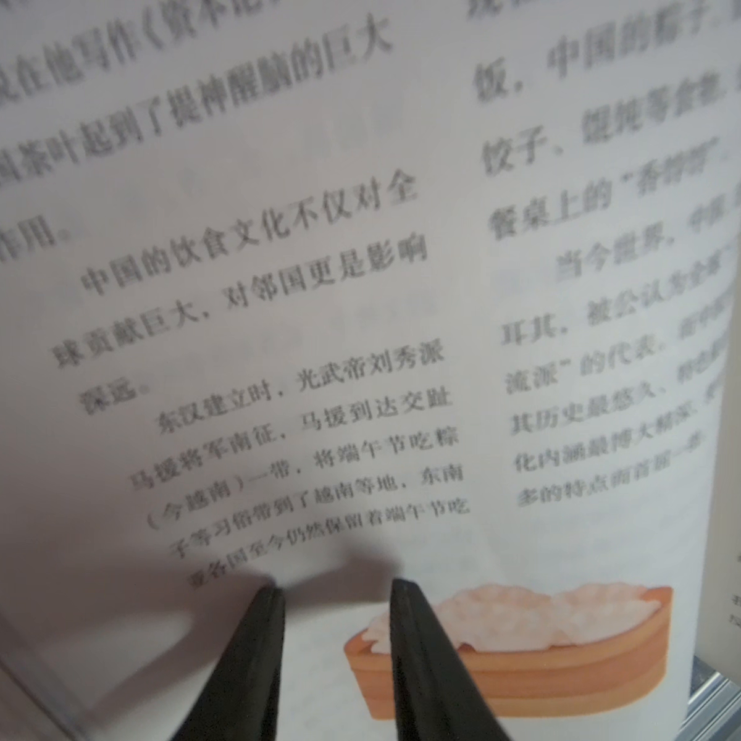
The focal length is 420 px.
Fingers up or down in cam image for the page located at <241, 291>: up
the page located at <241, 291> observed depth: 65 millimeters
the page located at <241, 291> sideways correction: left: 15 millimeters
